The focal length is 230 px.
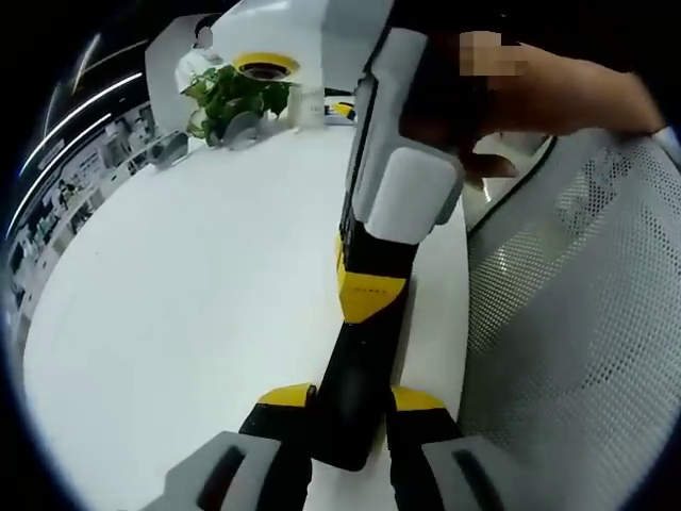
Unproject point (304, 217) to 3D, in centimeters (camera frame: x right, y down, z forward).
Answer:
(-5.0, -5.8, 22.9)

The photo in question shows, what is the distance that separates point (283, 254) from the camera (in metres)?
0.19

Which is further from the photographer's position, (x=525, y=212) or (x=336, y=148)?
(x=336, y=148)

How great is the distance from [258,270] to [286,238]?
44 mm

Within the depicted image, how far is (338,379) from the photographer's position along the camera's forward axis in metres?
0.12

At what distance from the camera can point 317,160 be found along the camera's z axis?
0.33 meters

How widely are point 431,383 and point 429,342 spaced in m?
0.03

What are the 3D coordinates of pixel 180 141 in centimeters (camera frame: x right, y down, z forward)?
(-51.0, -39.2, 43.1)

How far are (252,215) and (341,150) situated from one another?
217 millimetres

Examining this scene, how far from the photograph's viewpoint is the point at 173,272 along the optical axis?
0.602 feet

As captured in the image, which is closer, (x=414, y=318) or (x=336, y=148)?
(x=414, y=318)

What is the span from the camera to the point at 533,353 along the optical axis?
97 millimetres

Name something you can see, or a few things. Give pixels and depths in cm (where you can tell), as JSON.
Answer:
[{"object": "potted plant", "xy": [233, 96], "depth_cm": 37.7}, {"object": "white table", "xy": [181, 298], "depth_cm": 16.3}, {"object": "white mesh chair", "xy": [574, 319]}, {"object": "long black remote control", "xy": [356, 373], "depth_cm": 11.8}]

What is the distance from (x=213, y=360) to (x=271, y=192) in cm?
21.8

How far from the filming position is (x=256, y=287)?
6.75 inches

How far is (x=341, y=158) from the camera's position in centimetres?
33.6

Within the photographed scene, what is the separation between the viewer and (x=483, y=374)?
122 millimetres

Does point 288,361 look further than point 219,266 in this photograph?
No
